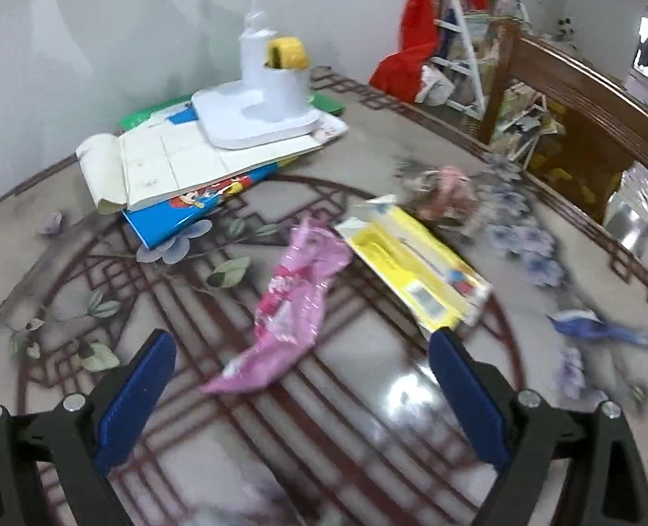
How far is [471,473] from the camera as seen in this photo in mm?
183

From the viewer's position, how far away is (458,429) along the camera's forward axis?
8.05 inches

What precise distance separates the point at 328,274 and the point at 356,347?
0.061 meters

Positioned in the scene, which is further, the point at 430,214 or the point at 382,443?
the point at 430,214

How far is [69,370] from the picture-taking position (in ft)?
0.657

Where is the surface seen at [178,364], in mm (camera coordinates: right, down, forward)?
(-106, 77, 222)

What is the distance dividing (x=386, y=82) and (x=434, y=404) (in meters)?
0.840

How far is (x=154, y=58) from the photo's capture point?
40.2 cm

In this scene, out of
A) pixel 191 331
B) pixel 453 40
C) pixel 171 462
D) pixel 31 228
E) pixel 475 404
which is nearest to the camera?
pixel 475 404

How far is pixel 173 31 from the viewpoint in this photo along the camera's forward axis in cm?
39.1

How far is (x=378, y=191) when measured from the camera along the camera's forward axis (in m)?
0.361

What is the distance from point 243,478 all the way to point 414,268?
0.199 meters

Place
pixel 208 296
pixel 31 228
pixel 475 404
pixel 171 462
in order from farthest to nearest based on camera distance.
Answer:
1. pixel 31 228
2. pixel 208 296
3. pixel 171 462
4. pixel 475 404

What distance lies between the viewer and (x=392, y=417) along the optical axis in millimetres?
211

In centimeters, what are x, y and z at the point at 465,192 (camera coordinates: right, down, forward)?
(13.6, -6.5, 29.2)

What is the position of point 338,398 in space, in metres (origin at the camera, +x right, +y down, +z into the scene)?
(0.011, 0.095, 0.219)

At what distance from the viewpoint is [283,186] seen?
35.5 centimetres

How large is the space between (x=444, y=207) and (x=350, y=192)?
0.350 feet

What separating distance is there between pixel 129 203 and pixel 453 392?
1.027 feet

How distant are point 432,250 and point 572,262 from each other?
229 millimetres

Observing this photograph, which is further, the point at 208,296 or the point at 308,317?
the point at 208,296

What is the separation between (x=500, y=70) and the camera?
1.335 feet

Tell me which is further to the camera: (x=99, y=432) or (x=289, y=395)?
(x=289, y=395)
